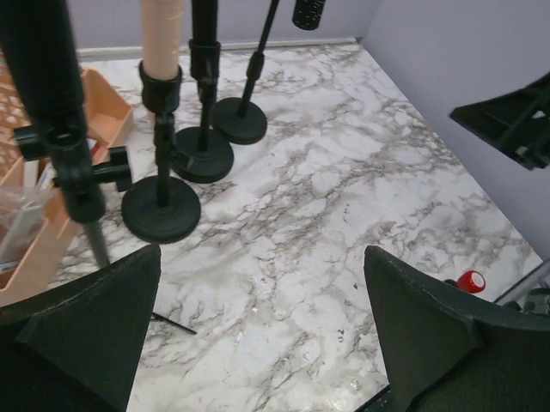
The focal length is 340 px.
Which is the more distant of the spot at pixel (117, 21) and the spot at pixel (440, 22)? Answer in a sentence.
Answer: Ranking the spot at pixel (117, 21) and the spot at pixel (440, 22) by depth, the farther comes out as the spot at pixel (440, 22).
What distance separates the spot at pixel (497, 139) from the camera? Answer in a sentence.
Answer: The estimated depth of the spot at pixel (497, 139) from the camera is 36.8 centimetres.
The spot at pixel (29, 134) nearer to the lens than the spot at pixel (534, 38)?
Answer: yes
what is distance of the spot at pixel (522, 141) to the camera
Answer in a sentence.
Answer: Along the camera's viewing axis, the spot at pixel (522, 141) is 36.1 centimetres out.
